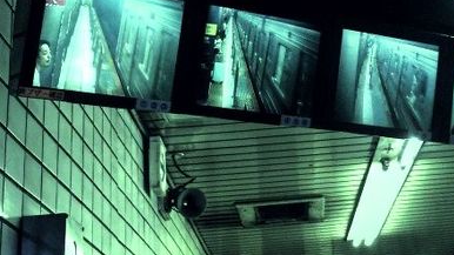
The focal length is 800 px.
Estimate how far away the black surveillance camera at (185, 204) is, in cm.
626.2
